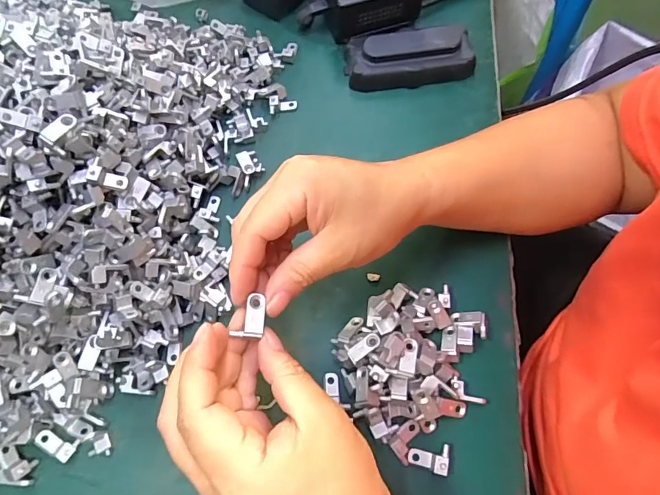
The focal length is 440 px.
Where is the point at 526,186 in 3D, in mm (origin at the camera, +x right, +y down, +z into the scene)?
(123, -39, 275)

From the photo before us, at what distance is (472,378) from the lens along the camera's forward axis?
29.5cm

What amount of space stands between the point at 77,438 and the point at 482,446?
25.9 cm

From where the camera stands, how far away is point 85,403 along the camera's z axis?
0.286 meters

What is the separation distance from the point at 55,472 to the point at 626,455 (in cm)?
33.4

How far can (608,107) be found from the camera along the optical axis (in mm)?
292

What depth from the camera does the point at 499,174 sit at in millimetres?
266

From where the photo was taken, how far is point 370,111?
377mm

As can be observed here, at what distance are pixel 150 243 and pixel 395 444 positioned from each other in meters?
0.206

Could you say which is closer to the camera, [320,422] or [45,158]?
[320,422]

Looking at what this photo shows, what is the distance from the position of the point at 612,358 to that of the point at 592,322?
28 millimetres

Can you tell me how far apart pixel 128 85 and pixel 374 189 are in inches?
8.51

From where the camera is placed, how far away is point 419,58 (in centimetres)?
35.9

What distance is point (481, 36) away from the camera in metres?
0.388

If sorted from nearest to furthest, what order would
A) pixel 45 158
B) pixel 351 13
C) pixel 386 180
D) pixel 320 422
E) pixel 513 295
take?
pixel 320 422 → pixel 386 180 → pixel 45 158 → pixel 513 295 → pixel 351 13

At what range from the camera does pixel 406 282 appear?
0.319 m

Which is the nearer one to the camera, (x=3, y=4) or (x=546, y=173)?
(x=546, y=173)

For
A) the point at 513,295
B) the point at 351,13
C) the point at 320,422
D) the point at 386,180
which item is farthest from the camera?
the point at 351,13

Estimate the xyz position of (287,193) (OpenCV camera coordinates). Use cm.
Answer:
(-2.2, -2.8, 22.0)

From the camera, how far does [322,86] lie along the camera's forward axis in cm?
38.3

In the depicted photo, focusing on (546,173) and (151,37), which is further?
(151,37)

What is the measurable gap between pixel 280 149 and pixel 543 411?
0.944ft

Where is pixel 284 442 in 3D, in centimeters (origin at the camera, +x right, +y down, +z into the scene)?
(-2.0, 8.4, 19.3)
